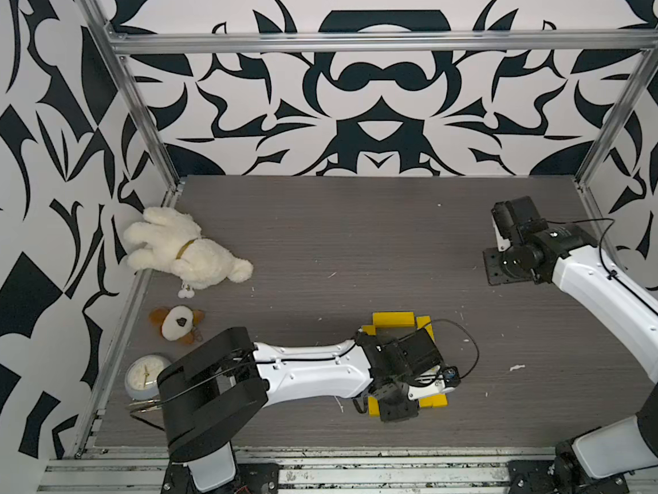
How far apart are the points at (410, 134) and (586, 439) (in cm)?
79.3
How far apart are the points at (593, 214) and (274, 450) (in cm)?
101.5
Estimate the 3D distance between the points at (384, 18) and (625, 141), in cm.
67.9
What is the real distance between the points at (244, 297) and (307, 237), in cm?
21.4
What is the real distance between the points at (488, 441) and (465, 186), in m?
0.68
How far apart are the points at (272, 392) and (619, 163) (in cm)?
105.9
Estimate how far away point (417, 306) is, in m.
0.98
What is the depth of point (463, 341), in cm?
93.1
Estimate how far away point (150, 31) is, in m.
0.94
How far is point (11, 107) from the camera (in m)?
0.70
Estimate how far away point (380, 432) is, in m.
0.82
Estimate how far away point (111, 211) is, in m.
0.98
